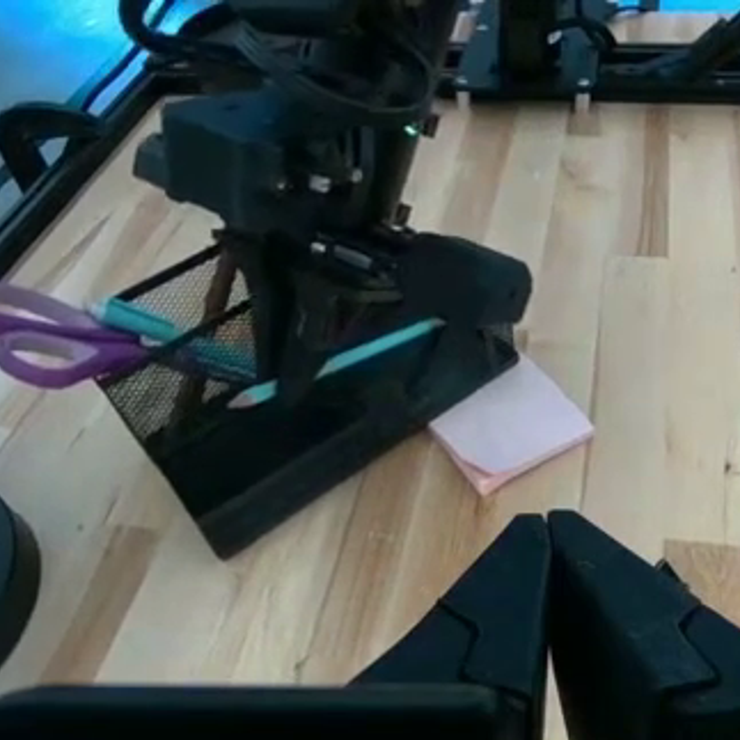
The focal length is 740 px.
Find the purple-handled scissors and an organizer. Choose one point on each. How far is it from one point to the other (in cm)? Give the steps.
Purple-handled scissors: at (56, 331), depth ≈ 32.4 cm
Organizer: at (250, 461), depth ≈ 38.7 cm
Offset across the image ≈ 9.0 cm
Depth offset = 38.7 − 32.4 = 6.3 cm
Total distance = √(offset across the image² + depth offset²) = √(9.0² + 6.3²) = 11.0 cm
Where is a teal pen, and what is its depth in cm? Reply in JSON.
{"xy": [260, 392], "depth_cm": 35.4}
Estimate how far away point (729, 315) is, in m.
0.480
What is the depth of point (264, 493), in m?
0.389
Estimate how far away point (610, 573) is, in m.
0.082
